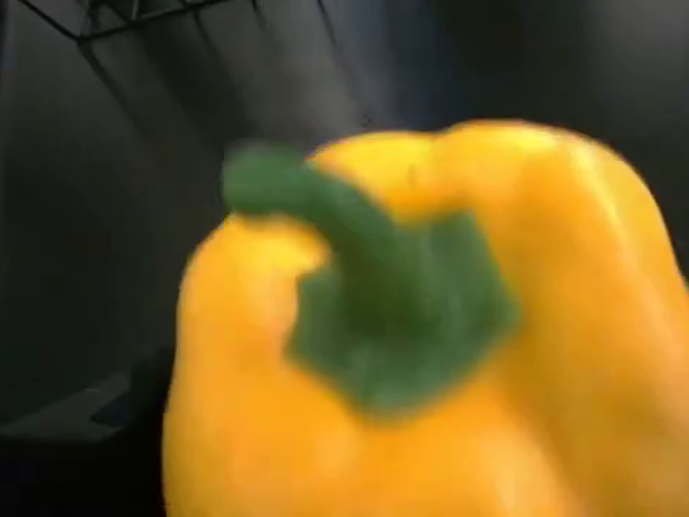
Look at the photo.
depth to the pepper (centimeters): 6.1
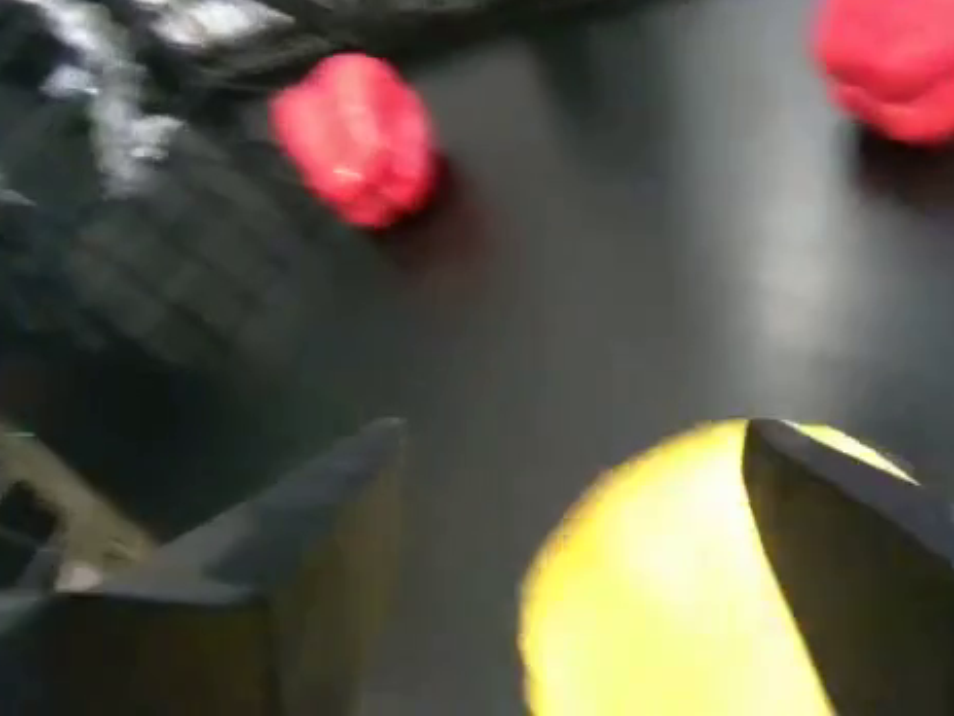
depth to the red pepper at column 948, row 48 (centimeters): 18.8
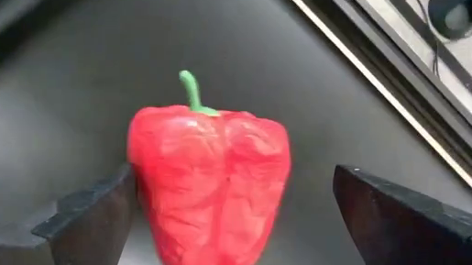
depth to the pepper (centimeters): 9.6
